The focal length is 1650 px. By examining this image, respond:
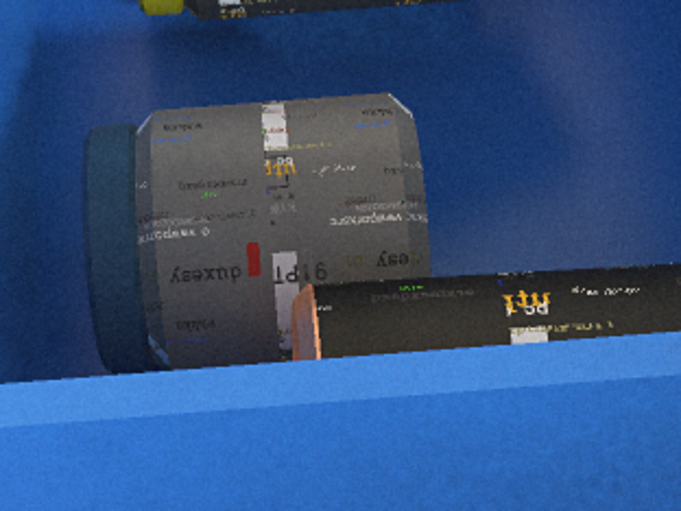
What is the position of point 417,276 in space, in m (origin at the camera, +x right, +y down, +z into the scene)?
(0.021, 0.006, 0.454)

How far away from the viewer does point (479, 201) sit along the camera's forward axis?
0.541 m

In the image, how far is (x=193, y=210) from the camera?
44.8 cm

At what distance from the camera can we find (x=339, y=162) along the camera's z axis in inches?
17.84

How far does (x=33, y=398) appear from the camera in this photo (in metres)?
0.319

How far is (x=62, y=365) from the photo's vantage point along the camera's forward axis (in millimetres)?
511

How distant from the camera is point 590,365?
32.2cm

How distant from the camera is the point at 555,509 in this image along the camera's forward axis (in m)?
0.374

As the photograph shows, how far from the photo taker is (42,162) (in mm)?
551

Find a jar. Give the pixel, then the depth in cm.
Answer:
(243, 223), 44.8 cm
